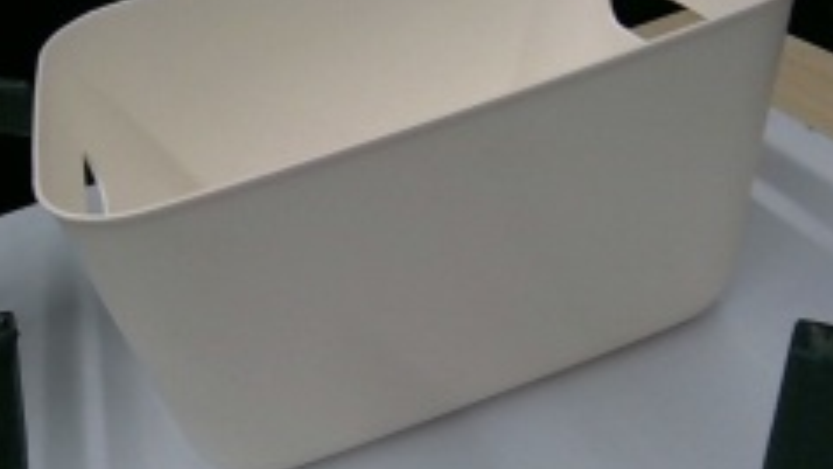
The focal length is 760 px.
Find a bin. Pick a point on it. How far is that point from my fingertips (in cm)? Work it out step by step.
Where the fingertips would meet: pixel (377, 324), depth ≈ 11.2 cm
Bin: pixel (418, 176), depth ≈ 22.6 cm
Ahead = object depth - fingertip depth = 22.6 - 11.2 = 11.4 cm
Right of the fingertips ≈ 2.1 cm
Down from the fingertips ≈ -3.7 cm
Distance = √(ahead² + right² + down²) = √(11.4² + 2.1² + (-3.7)²) = 12.2 cm
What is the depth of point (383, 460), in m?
0.312
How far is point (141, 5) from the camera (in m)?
0.347
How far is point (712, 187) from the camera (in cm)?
26.9
